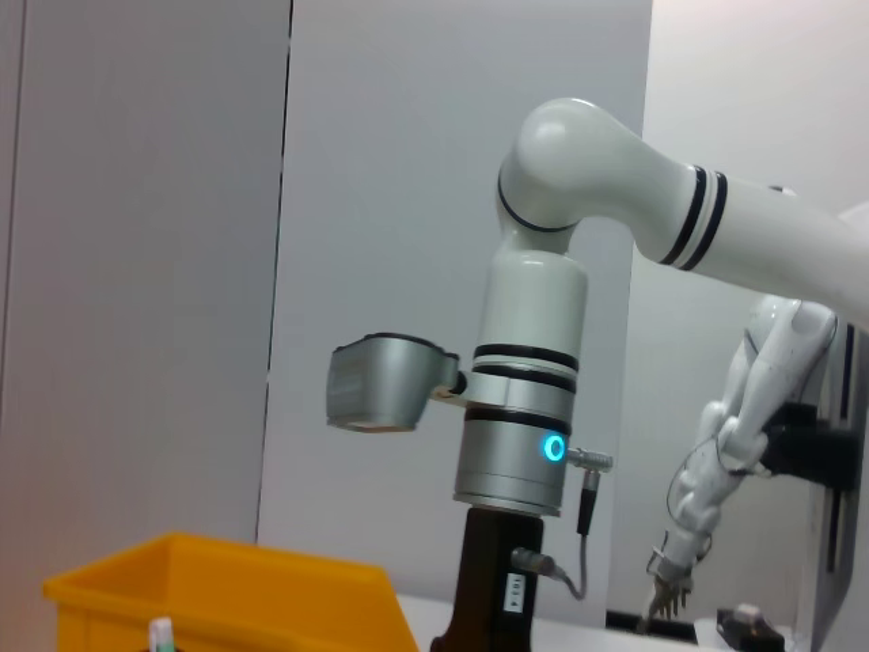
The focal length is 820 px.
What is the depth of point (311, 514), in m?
0.96
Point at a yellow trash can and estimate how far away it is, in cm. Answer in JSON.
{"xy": [231, 602], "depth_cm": 63.0}
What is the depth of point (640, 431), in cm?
263.6
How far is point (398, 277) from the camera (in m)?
0.93
